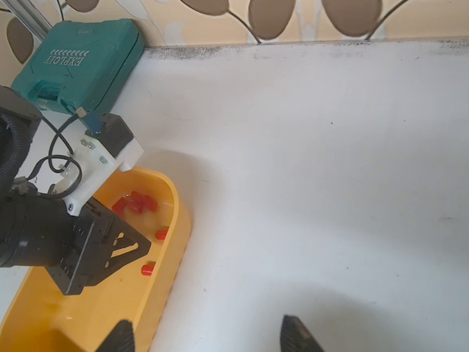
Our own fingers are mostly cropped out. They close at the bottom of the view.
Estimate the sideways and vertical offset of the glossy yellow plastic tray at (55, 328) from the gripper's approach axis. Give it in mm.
Move the gripper 189 millimetres to the left and 221 millimetres down.
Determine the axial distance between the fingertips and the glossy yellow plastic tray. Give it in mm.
Looks like 165 millimetres.
